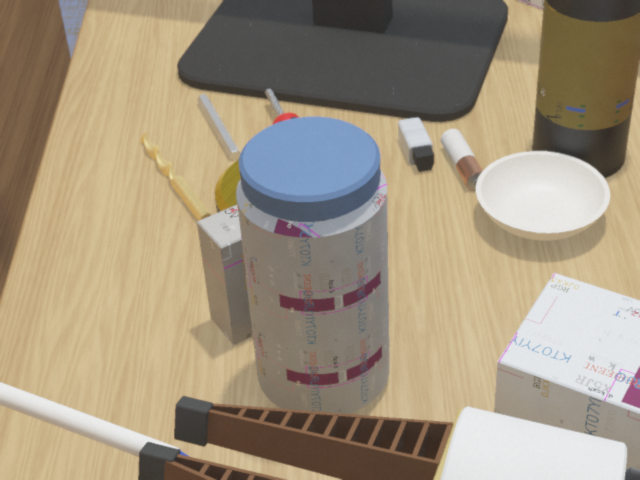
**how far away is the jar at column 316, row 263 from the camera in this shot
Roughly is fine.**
approximately 55cm

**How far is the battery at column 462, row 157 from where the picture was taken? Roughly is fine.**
approximately 77cm

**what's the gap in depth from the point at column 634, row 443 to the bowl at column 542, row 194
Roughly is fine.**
approximately 20cm

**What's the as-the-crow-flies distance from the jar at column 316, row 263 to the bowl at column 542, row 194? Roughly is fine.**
approximately 25cm

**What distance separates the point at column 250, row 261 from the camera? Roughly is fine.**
approximately 57cm

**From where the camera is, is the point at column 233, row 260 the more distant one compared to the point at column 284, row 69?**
no

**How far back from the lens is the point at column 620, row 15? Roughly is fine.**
approximately 69cm

